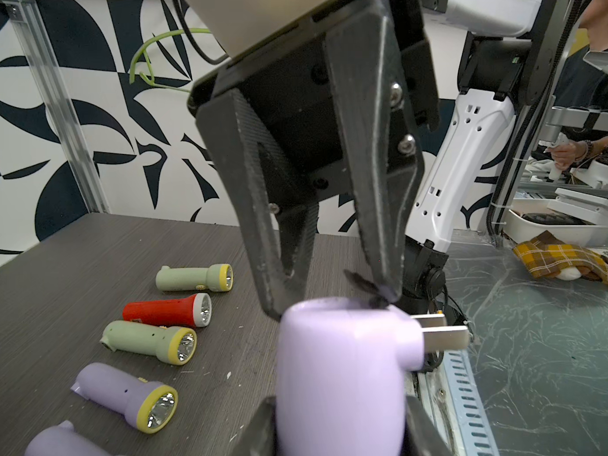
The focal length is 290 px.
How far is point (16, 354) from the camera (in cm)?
40.6
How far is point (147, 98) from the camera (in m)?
0.66
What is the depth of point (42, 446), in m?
0.29
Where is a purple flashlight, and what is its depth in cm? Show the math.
Location: (141, 399)
Edge pixels: (81, 370), (171, 416)
Apparent span = √((171 − 81)² + (416 − 370)²) = 101 px
True span ≈ 12.0 cm
Depth = focal length × true span / apparent span = 290 × 12.0 / 101 = 34.5 cm
